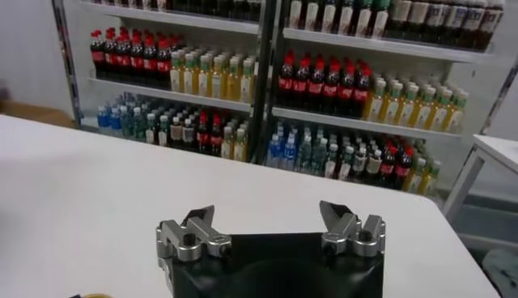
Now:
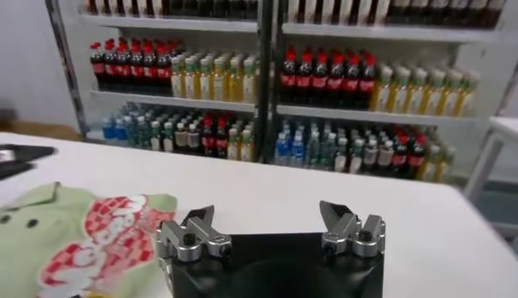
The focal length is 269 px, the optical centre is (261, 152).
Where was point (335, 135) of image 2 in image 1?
[327, 141]
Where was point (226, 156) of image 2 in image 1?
[219, 154]
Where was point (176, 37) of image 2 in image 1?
[178, 32]
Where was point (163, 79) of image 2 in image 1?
[162, 73]
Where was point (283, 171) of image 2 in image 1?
[276, 173]
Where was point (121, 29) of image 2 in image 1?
[123, 19]
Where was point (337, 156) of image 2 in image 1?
[328, 161]
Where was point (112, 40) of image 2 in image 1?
[113, 29]
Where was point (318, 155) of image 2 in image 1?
[309, 159]
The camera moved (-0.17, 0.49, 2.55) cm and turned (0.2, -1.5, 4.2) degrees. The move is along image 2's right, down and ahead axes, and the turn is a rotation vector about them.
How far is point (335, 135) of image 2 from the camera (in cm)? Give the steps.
Match in image 1: (327, 141)
Lens distortion: small
With the camera's turn undone = (327, 141) rotated by (-0.2, 1.5, -4.2) degrees = (334, 137)
Shift in y = 137 - 135 = 2 px, too small to triangulate
Depth: about 137.8 cm
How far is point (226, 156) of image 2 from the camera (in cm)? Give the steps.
Match in image 1: (219, 154)
Lens distortion: small
With the camera's turn undone = (219, 154) rotated by (-0.2, 1.5, -4.2) degrees = (226, 158)
Shift in y = 158 - 156 = 2 px, too small to triangulate
Depth: about 146.2 cm
